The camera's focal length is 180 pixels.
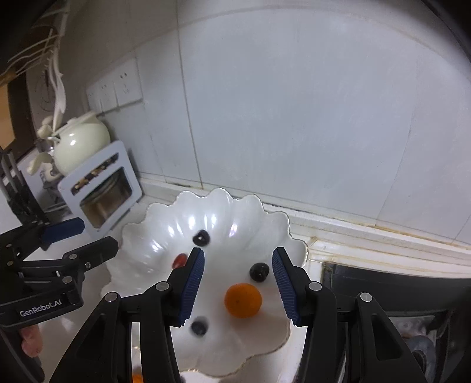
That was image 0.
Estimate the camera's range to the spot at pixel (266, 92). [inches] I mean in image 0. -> approximately 8.0 inches
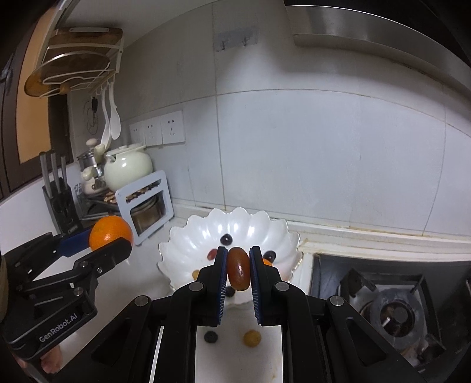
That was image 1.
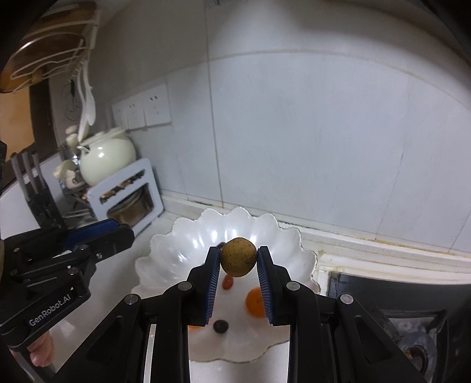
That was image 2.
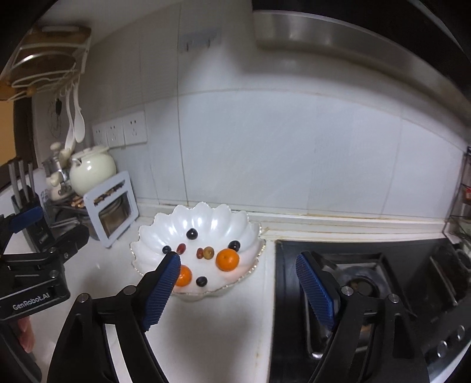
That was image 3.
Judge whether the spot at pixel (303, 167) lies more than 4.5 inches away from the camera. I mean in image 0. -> yes
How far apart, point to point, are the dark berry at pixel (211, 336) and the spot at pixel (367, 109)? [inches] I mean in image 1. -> approximately 20.0 inches
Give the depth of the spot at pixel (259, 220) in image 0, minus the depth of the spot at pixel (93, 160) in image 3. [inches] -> -3.0 inches
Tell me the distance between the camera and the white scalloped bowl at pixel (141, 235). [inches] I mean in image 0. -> approximately 10.7 inches
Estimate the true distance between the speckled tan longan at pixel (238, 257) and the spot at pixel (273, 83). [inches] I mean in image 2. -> approximately 10.0 inches
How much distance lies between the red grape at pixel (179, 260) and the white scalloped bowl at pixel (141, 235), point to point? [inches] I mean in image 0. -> approximately 3.1 inches
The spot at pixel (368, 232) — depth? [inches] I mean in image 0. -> approximately 9.9 inches
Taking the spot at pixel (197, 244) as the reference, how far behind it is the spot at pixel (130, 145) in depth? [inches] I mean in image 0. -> approximately 3.0 inches
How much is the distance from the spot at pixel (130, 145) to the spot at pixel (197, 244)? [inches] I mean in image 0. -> approximately 11.7 inches
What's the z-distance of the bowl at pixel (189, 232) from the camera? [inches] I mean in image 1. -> approximately 16.4 inches
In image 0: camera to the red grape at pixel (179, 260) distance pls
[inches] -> approximately 10.5 inches
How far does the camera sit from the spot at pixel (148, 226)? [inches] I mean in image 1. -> approximately 19.4 inches
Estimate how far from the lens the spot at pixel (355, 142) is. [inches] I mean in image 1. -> approximately 12.3 inches
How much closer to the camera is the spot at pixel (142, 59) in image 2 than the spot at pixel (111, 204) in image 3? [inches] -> 5.9 inches
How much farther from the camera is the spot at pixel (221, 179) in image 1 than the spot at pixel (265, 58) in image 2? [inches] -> 10.6 inches
